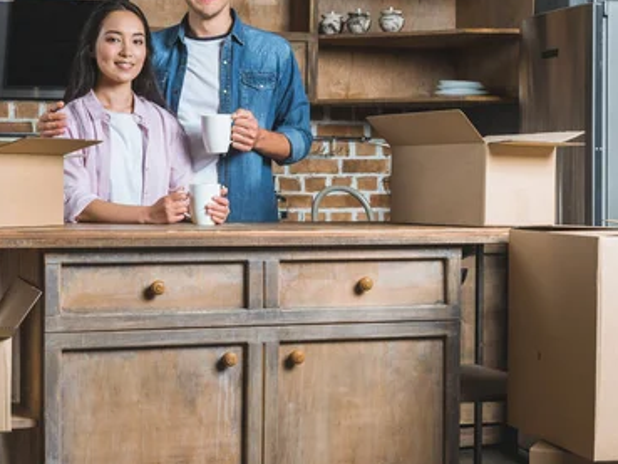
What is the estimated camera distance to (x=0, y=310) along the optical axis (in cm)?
272

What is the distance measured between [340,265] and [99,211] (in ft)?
2.02

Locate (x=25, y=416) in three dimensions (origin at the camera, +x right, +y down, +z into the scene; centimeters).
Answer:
(-59, 39, 270)

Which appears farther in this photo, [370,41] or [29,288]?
[370,41]

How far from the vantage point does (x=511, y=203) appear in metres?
2.97

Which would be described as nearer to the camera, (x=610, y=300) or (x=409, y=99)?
(x=610, y=300)

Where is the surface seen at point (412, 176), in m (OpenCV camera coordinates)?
(0.26, -0.14, 3.19)

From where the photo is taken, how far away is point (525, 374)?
2887 millimetres

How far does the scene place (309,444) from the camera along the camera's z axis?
9.27ft

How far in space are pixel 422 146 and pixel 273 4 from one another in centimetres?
252

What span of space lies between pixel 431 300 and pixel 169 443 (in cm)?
67

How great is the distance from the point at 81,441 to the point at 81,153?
0.83 meters

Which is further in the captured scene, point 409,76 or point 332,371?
point 409,76

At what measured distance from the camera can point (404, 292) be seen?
2.90 meters

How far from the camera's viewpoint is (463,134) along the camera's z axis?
298 centimetres

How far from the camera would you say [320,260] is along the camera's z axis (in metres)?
2.82

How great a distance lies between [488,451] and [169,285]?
2550 millimetres

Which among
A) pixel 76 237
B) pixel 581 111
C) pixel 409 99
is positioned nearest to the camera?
pixel 76 237

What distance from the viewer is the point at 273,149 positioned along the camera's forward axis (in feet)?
11.6

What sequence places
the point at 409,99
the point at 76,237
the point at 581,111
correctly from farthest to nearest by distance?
the point at 409,99 → the point at 581,111 → the point at 76,237

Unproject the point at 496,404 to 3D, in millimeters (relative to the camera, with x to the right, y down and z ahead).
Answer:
(716, 659, 4939)

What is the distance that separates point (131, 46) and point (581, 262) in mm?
1273

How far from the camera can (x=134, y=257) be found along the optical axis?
267cm
